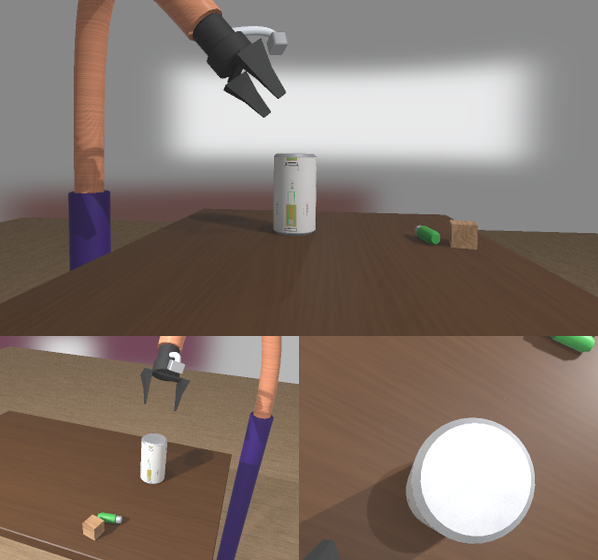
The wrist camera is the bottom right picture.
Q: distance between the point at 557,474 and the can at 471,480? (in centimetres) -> roughly 16.6cm
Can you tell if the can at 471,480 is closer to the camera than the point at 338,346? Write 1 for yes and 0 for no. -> 1
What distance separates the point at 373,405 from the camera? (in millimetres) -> 291mm or so.
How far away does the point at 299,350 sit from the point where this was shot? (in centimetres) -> Around 29.0cm.
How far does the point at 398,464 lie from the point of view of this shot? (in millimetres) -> It's roughly 285mm from the lens.
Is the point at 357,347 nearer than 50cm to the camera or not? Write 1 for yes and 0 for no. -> 1
